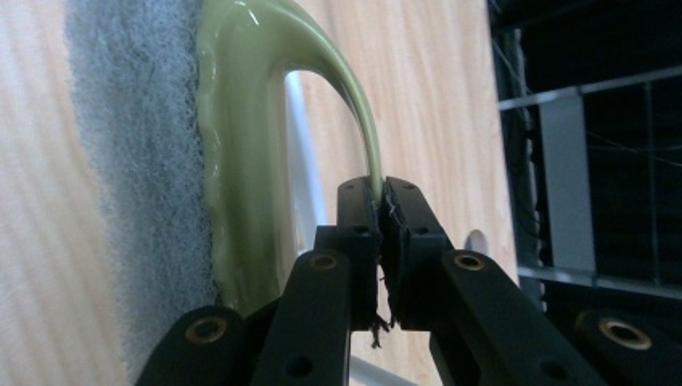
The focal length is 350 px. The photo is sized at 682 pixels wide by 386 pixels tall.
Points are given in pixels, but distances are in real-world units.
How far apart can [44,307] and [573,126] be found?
157.5cm

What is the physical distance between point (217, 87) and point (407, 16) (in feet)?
0.644

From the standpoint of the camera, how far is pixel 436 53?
29.0 centimetres

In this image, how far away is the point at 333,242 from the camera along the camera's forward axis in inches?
3.21

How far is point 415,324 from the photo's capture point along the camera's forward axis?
0.086m

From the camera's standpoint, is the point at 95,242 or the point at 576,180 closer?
the point at 95,242

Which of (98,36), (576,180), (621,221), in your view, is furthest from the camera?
(576,180)

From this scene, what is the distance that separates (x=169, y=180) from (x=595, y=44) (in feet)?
5.008

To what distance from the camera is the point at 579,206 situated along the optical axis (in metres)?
1.353

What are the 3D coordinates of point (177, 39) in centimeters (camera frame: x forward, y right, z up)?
(13.2, -6.2, 5.8)

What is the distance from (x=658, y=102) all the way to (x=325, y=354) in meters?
1.492

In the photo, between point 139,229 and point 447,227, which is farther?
point 447,227

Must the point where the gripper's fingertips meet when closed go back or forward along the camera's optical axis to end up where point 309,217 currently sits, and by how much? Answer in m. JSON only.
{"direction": "forward", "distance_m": 0.074}

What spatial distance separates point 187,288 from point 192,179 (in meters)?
0.048

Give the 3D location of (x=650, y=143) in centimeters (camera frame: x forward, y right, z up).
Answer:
(113.7, 101.6, 15.9)

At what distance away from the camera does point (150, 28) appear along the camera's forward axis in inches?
4.89

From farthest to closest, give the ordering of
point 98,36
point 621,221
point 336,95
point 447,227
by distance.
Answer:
point 621,221 → point 447,227 → point 336,95 → point 98,36

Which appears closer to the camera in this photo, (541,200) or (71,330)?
(71,330)

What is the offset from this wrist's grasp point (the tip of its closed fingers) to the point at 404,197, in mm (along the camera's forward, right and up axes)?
(-17, 9, 5)

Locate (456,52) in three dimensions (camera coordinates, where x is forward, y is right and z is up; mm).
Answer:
(310, 103, 125)

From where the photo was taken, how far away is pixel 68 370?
130 millimetres

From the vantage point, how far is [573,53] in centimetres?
127.3

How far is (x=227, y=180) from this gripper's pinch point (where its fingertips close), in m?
0.060

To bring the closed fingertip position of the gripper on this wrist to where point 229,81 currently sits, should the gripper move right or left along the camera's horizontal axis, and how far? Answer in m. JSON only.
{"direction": "left", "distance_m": 0.047}

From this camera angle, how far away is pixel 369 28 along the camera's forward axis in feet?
0.776

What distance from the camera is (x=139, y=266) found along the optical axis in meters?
0.134

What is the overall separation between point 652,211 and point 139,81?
1.539 meters
